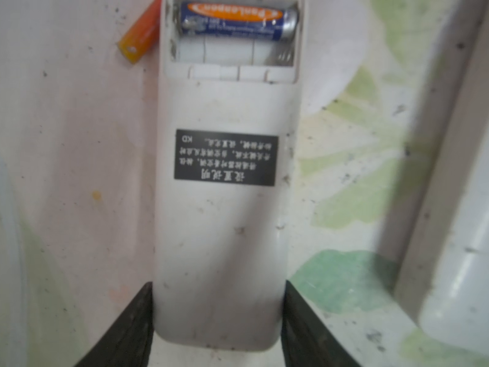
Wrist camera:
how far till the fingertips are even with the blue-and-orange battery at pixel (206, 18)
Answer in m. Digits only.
0.029

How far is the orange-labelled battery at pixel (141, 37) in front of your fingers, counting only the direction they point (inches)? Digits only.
1.9

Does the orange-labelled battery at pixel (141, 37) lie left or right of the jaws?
left

